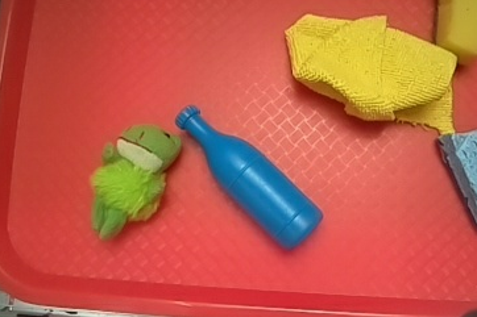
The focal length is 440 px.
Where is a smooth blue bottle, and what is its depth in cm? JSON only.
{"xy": [249, 179], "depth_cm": 27.0}
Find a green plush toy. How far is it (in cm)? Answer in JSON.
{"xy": [133, 179], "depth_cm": 27.4}
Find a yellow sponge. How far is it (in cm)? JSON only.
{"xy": [468, 11], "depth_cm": 28.0}
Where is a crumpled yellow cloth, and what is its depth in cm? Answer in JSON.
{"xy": [372, 66], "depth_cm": 27.3}
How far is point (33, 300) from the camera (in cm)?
28.2
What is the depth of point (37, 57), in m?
0.306
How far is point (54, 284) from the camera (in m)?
0.285
